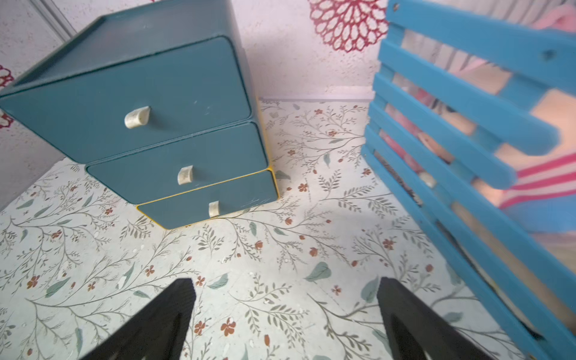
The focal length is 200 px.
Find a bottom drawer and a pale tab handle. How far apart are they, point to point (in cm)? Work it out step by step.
Bottom drawer: at (243, 193), depth ≈ 29.2 cm
Pale tab handle: at (213, 206), depth ≈ 28.4 cm
Offset in the image plane ≈ 4.4 cm
Depth offset = 29.2 - 28.4 = 0.8 cm
Straight-line distance = sqrt(offset in the image plane^2 + depth offset^2) = sqrt(4.4^2 + 0.8^2) = 4.5 cm
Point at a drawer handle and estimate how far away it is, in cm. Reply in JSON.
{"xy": [136, 118], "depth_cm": 16.6}
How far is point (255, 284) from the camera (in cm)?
26.0
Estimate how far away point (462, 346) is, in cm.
5.9
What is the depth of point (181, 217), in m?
0.30
